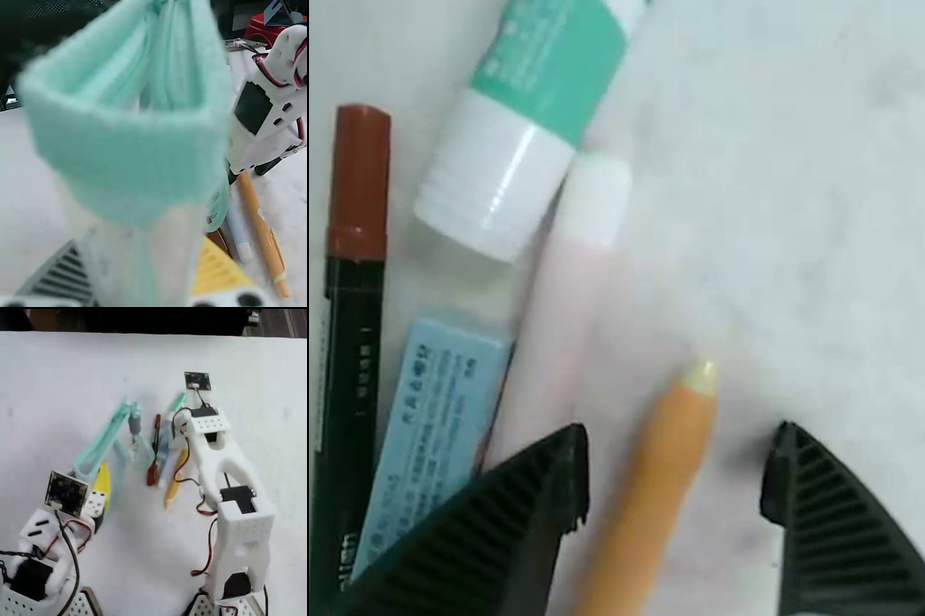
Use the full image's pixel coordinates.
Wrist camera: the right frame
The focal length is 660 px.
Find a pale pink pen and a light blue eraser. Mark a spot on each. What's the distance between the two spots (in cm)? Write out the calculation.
Pale pink pen: at (556, 325), depth ≈ 13.1 cm
Light blue eraser: at (423, 419), depth ≈ 13.2 cm
Difference in the image plane ≈ 3.2 cm
Depth difference = 13.2 − 13.1 = 0.1 cm
Distance = √(difference in the image plane² + depth difference²) = √(3.2² + 0.1²) = 3.2 cm
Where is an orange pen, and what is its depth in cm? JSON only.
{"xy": [644, 546], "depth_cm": 13.9}
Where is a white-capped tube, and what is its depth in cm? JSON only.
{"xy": [527, 103], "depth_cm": 11.7}
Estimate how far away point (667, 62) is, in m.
0.13
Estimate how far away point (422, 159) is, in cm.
13.2
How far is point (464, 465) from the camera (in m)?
0.13
